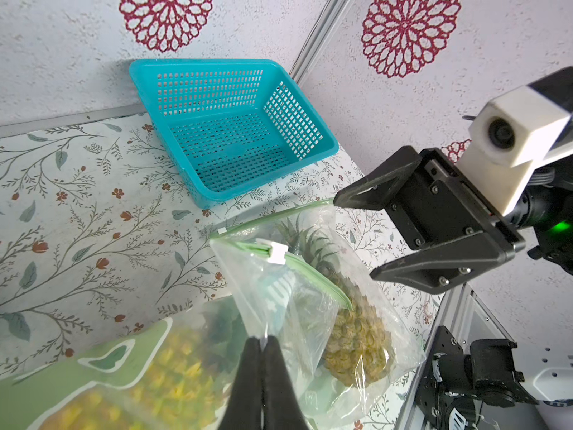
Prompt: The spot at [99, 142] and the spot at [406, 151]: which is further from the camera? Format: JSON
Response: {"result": "spot at [99, 142]"}

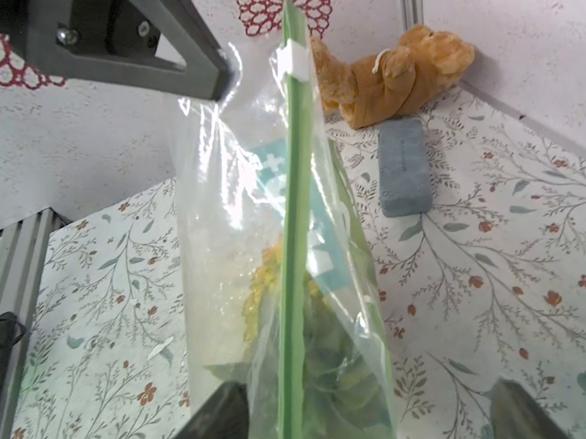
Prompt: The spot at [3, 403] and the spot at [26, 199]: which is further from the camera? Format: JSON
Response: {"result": "spot at [26, 199]"}

